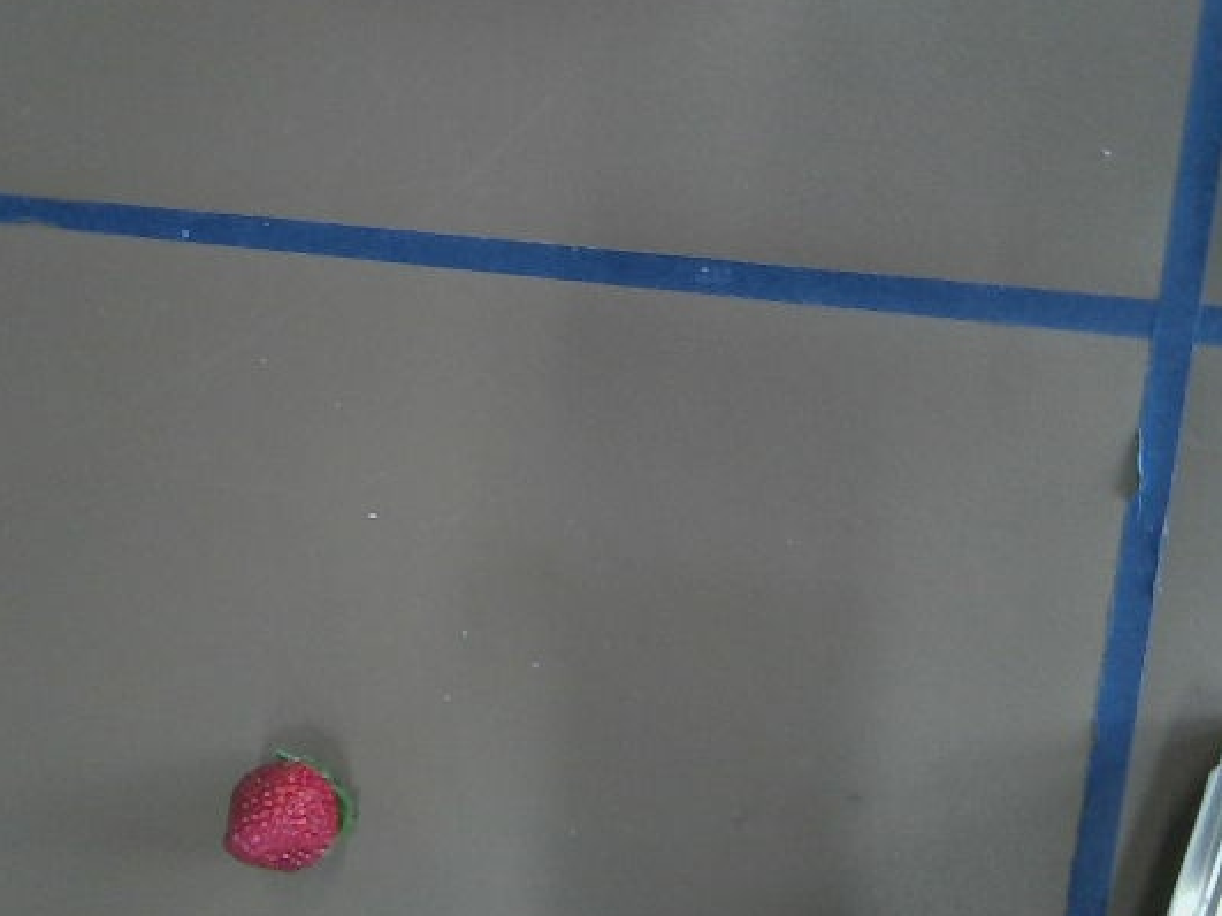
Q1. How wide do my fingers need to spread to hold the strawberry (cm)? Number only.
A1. 3.3

